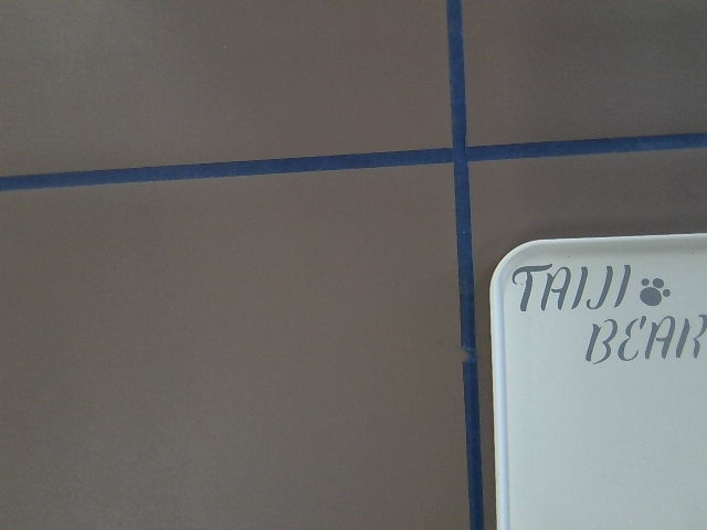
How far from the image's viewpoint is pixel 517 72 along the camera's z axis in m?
0.343

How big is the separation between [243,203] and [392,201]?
4.06 inches

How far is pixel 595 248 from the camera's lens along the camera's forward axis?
0.344 meters

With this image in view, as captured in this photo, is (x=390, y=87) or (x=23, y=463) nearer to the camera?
(x=390, y=87)

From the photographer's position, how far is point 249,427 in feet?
1.198

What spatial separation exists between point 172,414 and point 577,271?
299mm

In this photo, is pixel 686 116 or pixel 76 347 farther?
pixel 76 347

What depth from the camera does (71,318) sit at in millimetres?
367

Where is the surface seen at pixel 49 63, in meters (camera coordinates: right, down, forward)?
(-0.213, -0.143, 0.358)

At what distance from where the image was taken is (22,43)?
358mm

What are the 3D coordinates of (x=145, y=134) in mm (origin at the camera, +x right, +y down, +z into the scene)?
(-145, -93, 357)

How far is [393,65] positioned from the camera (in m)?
0.346

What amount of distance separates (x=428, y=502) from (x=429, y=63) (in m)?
0.303

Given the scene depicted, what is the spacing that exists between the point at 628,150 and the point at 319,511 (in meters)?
0.327

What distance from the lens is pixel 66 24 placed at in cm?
35.6

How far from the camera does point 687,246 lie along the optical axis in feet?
1.119

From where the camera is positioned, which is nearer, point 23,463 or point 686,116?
point 686,116

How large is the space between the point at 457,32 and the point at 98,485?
407 millimetres

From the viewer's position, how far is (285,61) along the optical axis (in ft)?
1.148

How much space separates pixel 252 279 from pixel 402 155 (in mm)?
135

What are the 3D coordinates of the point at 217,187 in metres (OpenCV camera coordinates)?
(-0.095, -0.056, 0.357)
